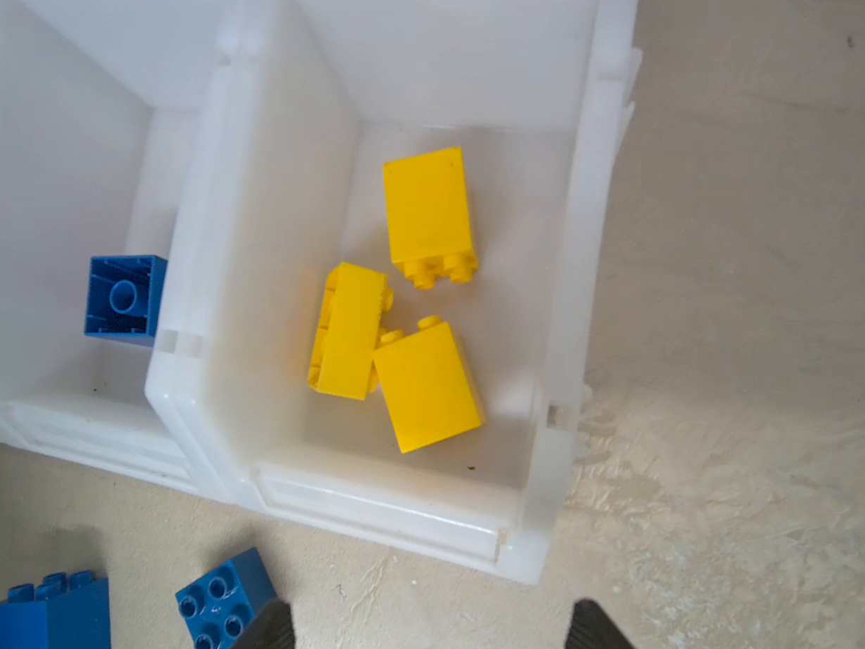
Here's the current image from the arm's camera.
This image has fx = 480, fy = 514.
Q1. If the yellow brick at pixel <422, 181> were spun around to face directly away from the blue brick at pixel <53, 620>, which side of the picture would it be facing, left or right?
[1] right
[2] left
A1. [1]

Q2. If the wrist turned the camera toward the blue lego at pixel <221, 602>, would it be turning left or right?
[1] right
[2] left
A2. [2]

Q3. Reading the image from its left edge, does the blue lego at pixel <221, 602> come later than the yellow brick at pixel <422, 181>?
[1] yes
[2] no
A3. [2]

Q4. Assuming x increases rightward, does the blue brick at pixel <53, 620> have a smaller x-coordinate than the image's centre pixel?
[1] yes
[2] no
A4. [1]

